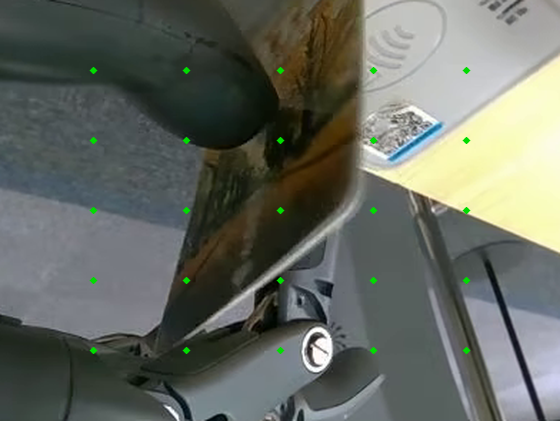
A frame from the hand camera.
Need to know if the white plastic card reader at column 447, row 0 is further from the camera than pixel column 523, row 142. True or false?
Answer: false
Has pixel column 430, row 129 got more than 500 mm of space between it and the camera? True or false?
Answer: false
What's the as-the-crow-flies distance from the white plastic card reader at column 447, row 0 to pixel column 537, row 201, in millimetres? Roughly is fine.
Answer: 174 mm
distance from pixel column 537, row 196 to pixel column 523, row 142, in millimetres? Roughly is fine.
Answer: 50 mm
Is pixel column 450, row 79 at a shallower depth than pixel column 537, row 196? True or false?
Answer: true
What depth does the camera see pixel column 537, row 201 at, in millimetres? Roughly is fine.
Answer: 303 mm
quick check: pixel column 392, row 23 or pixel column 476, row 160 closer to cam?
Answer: pixel column 392, row 23
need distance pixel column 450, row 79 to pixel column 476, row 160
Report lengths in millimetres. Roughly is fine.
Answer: 94 mm
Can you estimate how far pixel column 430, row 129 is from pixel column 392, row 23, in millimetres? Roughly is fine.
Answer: 45 mm
